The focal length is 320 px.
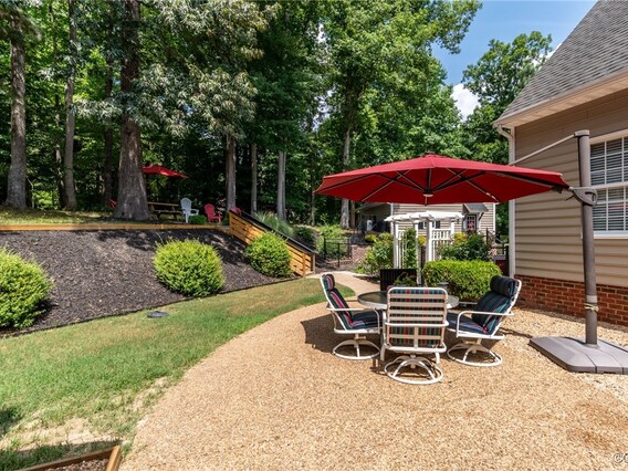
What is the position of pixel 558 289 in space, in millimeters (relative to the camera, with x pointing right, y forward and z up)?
(4809, 6118, -1051)

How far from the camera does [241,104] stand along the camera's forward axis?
1139cm

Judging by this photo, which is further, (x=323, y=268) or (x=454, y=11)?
(x=454, y=11)

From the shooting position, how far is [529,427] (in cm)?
259

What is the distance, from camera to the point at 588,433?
248cm

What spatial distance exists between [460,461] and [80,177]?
85.3ft

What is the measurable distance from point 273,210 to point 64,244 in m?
19.9

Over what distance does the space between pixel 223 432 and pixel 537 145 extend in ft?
24.8

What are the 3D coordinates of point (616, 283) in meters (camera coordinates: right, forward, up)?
(5.10, 5.21, -0.81)

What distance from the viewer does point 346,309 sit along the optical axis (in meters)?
4.15

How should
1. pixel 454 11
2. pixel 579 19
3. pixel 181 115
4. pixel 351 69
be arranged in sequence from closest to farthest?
pixel 579 19 → pixel 181 115 → pixel 351 69 → pixel 454 11

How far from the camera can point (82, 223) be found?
28.9ft

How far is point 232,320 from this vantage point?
19.6 ft

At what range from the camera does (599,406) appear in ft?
9.38

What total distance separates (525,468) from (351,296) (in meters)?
5.74

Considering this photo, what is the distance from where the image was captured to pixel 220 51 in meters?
11.6

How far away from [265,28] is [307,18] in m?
7.11

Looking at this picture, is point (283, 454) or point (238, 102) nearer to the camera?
point (283, 454)

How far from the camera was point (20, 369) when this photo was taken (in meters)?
3.85

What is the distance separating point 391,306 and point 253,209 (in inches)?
596

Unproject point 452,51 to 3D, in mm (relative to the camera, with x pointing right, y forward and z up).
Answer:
(11847, 26936, 15654)

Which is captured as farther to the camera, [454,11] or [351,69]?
[454,11]

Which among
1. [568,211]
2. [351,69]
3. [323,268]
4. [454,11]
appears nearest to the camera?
[568,211]
